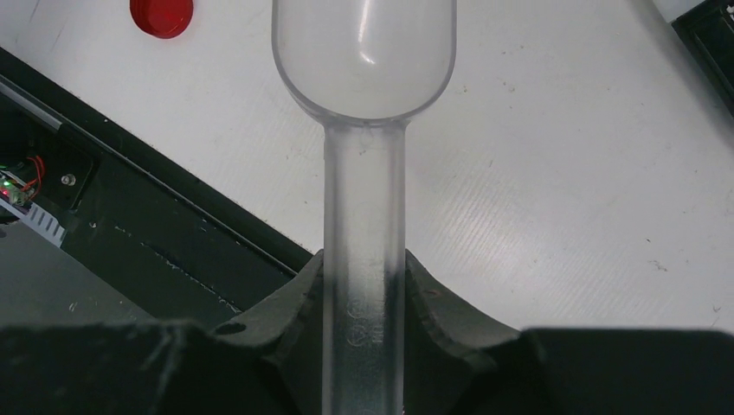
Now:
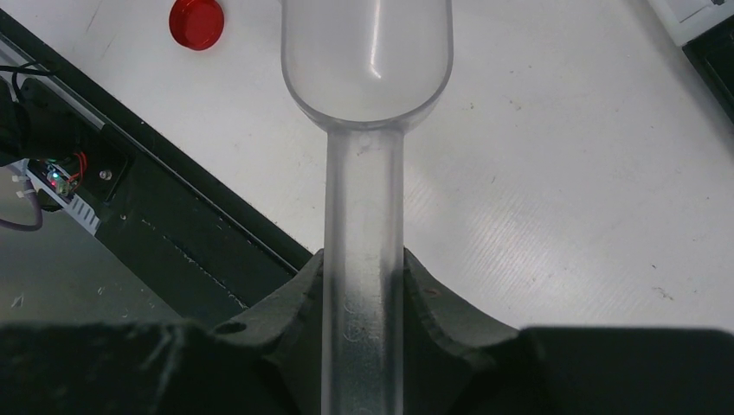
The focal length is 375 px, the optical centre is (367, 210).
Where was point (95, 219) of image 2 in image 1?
[60, 229]
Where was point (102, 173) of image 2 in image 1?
[64, 178]
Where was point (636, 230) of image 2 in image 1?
[631, 206]
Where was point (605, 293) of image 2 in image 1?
[604, 269]
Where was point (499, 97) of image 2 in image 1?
[492, 79]
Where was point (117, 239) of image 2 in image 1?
[87, 249]
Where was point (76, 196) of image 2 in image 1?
[34, 205]
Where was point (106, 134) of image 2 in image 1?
[64, 135]
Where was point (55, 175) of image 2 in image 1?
[7, 183]
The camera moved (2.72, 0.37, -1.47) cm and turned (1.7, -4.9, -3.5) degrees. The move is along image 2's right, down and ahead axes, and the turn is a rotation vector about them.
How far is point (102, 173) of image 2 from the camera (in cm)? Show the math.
Same point in image 1: (64, 178)
Lens distortion: small
Corrected for the turn = (64, 178) rotated by (-1.7, 4.9, 3.5) degrees = (116, 174)
Disparity in x = 116 - 102 = 14 px
Pixels from centre = 116 - 367 = -251 px
Depth = (focal length * move right - pixels from centre * move ahead) / disparity = (375 * 2.72 - (-251) * (-1.47)) / 14 = (1020 - 368.97) / 14 = 651.03 / 14 = 46.5 cm
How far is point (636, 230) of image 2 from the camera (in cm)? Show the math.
Same point in image 1: (631, 206)
Lens distortion: small
Corrected for the turn = (631, 206) rotated by (-1.7, 4.9, 3.5) degrees = (682, 235)
Disparity in x = 682 - 636 = 46 px
Pixels from centre = 682 - 367 = 315 px
Depth = (focal length * move right - pixels from centre * move ahead) / disparity = (375 * 2.72 - 315 * (-1.47)) / 46 = (1020 - (-463.05)) / 46 = 1483.05 / 46 = 32.2 cm
